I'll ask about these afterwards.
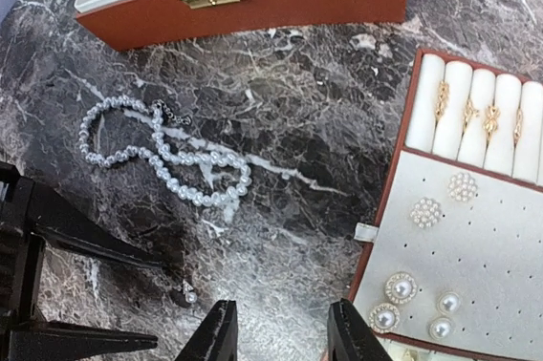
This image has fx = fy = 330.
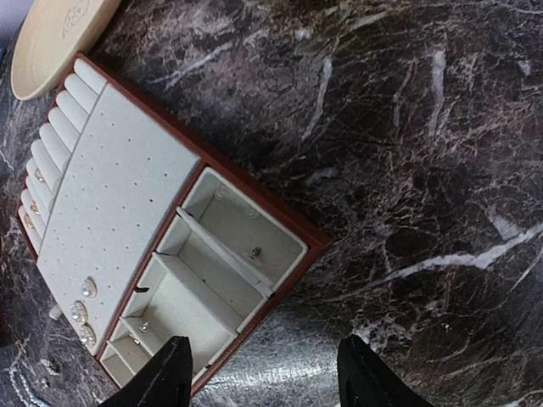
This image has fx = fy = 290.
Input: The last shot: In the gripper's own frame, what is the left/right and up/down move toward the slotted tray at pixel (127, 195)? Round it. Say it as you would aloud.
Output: Left: seven centimetres, up: three centimetres
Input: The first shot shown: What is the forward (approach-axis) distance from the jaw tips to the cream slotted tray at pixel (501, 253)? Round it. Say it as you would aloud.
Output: Three centimetres
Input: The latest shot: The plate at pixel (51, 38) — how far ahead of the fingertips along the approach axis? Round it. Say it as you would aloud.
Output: Twenty-one centimetres
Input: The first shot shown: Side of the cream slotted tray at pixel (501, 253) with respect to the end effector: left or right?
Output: Right
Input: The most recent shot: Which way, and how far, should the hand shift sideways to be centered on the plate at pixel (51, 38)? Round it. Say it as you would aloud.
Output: Left: twenty-three centimetres
